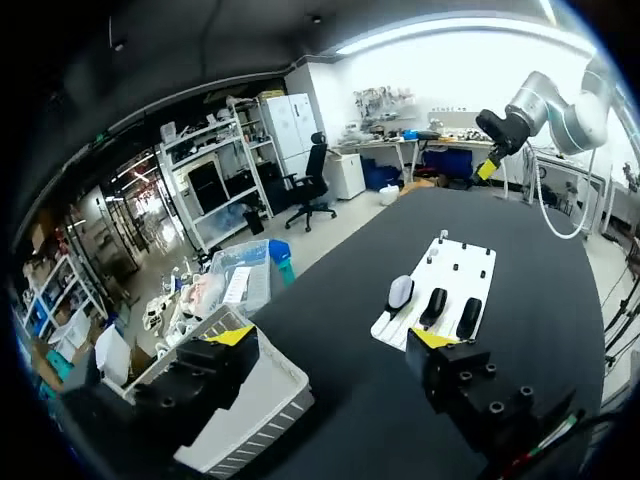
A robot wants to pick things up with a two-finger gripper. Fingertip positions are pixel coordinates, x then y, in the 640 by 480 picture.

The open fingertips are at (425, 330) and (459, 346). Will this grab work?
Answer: No

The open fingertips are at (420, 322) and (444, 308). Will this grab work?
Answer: No

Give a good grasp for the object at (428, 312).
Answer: [[419, 310], [446, 320]]

